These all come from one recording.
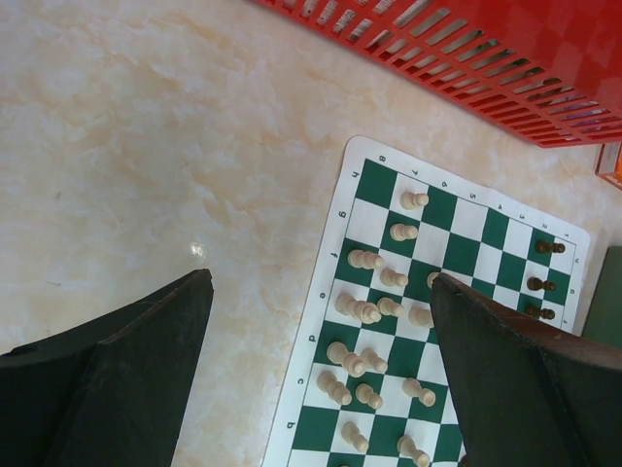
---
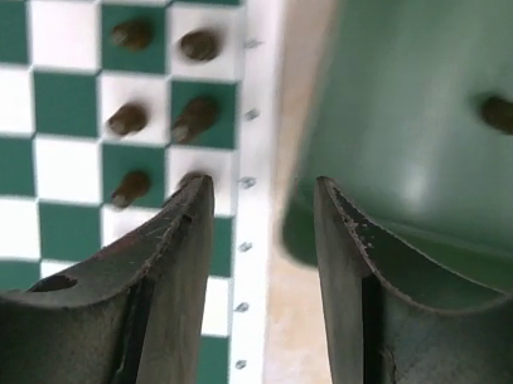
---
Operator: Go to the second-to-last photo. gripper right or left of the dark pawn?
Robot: Left
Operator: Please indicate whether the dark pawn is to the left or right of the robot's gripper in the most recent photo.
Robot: Left
